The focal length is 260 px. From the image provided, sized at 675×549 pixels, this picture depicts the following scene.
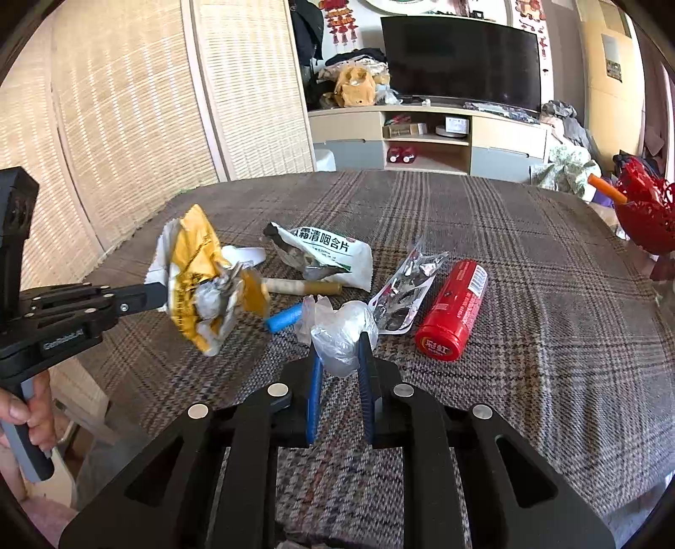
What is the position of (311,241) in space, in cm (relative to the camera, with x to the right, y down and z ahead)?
(-2.3, -3.3, 23.9)

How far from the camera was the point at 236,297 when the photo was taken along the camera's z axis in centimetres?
17.6

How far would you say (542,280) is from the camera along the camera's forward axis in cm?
20.6

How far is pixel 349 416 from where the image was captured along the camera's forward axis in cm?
14.8

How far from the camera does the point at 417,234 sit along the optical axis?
29.5 cm

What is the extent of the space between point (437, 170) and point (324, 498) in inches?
61.42

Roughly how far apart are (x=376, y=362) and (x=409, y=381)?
0.080 metres

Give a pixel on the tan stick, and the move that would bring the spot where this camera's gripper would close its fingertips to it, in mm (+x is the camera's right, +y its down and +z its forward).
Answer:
(302,287), offset (-32, -28, 105)

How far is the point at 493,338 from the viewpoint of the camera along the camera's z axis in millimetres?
173

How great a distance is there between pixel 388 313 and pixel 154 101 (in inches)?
31.97

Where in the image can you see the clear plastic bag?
[344,334]

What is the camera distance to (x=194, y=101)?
1.784 feet

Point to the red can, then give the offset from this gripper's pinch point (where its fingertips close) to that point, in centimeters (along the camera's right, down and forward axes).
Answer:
(452, 315), offset (7.8, -1.1, 3.5)

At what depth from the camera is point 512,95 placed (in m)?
1.084

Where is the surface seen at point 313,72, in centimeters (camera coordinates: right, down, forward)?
(-16.5, -145.4, 142.0)

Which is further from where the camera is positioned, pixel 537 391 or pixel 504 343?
pixel 504 343

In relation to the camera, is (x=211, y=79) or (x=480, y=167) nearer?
(x=211, y=79)

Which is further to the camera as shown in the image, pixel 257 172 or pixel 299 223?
pixel 257 172

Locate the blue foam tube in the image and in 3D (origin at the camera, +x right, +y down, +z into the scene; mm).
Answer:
(284, 320), at (-42, 33, 201)

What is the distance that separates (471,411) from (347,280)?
171mm

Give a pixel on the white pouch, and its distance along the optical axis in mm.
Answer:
(333, 254), 242 mm

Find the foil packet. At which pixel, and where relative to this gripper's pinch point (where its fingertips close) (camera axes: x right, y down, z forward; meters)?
(405, 292), offset (0.054, -0.025, 0.075)

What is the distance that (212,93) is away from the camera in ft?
1.853
